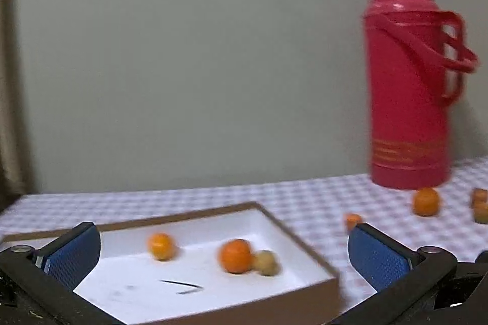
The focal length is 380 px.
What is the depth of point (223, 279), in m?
0.38
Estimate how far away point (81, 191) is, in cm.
77.0
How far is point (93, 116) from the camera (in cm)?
74.2
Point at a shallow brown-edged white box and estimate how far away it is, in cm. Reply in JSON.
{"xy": [188, 293], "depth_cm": 35.7}
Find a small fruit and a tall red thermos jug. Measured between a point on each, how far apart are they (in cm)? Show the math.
Small fruit: pixel (235, 257), depth ≈ 38.2 cm
Tall red thermos jug: pixel (415, 81), depth ≈ 53.6 cm
Gap across the image ≈ 35.8 cm
Depth gap = 53.6 - 38.2 = 15.4 cm
Straight-line distance = √(gap across the image² + depth gap²) = √(35.8² + 15.4²) = 39.0 cm
